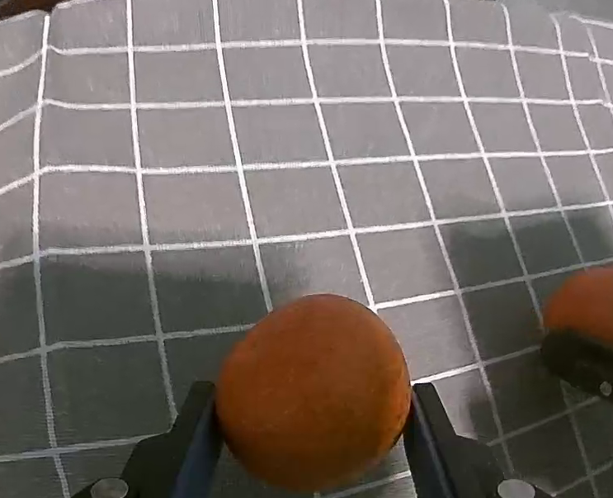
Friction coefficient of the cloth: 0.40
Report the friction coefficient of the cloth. The friction coefficient of the cloth is 0.40.
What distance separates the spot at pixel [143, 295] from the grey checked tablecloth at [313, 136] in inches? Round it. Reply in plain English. The grey checked tablecloth at [313, 136] lies at a distance from the spot at pixel [143, 295] of about 4 in.
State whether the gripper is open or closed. Partly open, around an object
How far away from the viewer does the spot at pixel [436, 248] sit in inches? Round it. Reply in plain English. From the lens, the spot at pixel [436, 248] is about 8 in away.
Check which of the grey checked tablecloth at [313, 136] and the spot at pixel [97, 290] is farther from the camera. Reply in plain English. Ranking the grey checked tablecloth at [313, 136] and the spot at pixel [97, 290] by depth, the farther comes out as the grey checked tablecloth at [313, 136].
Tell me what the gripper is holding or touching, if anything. The gripper has a round orange object between its jaws.
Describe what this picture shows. A round orange object sits between the dark jaws of a gripper above a grey cloth with a white grid pattern, with part of another orange object at the right edge.
